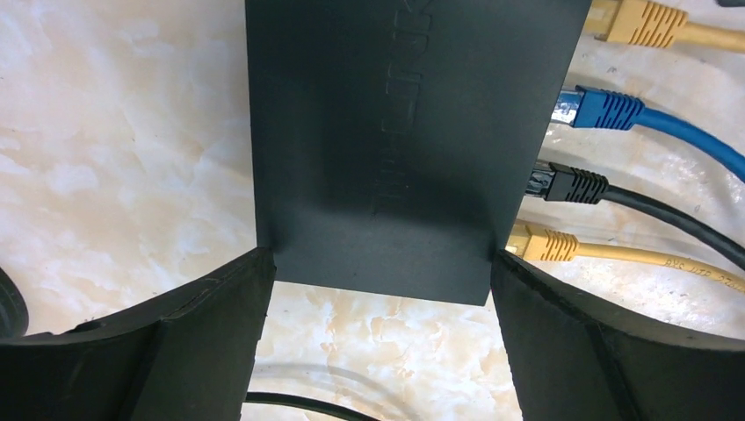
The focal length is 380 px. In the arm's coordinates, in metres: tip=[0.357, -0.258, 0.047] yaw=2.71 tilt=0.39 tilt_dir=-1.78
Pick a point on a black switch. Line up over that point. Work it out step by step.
Black switch: at (387, 132)
Spot straight below the gripper: (379, 254)
Offset right in the picture ≈ 0.003 m
Offset up in the picture ≈ 0.051 m
Picture right, in the arm's axes = (cos(yaw), sin(yaw)) = (cos(2.71), sin(2.71)) = (-0.908, 0.418)
Picture up, in the arm's axes = (-sin(yaw), cos(yaw)) = (-0.418, -0.908)
Move = offset right * picture right + offset up * picture up = 0.003 * (-0.908, 0.418) + 0.051 * (-0.418, -0.908) = (-0.024, -0.045) m
Goal = tip + move = (0.357, -0.258) + (-0.024, -0.045) = (0.333, -0.303) m
Length of the move = sqrt((-0.024)^2 + (-0.045)^2) = 0.051 m
Lined up before the move (within 0.02 m)? 0.051 >= 0.02, so no
